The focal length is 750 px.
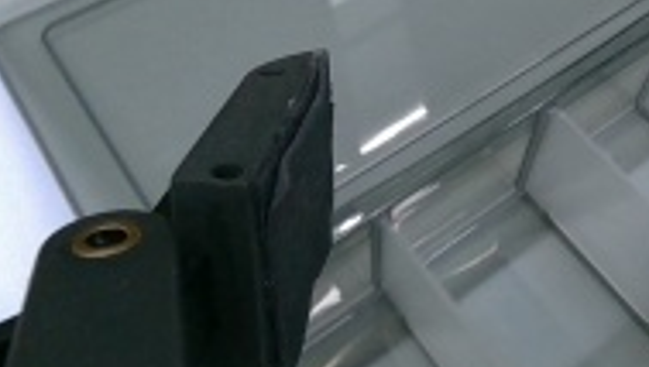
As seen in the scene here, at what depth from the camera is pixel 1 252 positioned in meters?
0.210

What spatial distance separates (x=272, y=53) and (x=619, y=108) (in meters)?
0.107

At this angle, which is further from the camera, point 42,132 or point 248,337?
point 42,132

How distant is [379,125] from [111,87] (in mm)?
78

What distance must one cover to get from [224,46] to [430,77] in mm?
64

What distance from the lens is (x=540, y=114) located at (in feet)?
0.560

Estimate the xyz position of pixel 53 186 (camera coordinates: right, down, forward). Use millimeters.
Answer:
(-71, 0, 218)

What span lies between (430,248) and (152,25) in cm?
11.1

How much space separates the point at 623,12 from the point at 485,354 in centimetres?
13.8

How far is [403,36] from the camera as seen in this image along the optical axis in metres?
0.233

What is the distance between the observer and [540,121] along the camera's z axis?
0.172m

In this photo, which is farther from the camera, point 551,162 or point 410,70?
point 410,70

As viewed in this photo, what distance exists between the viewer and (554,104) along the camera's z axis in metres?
0.172

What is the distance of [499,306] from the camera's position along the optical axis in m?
0.190

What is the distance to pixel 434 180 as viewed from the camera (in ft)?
0.534

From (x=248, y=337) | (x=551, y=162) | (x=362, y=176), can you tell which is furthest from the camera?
(x=362, y=176)

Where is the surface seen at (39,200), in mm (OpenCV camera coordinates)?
(-74, 4, 217)

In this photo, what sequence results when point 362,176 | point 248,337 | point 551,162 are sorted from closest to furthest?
1. point 248,337
2. point 551,162
3. point 362,176

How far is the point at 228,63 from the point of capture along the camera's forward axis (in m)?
0.233

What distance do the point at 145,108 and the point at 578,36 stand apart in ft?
0.437

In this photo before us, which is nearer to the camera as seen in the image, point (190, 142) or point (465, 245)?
point (465, 245)

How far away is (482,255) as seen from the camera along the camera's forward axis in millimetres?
197

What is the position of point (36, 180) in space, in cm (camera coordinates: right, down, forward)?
(-7.6, -0.2, 22.0)
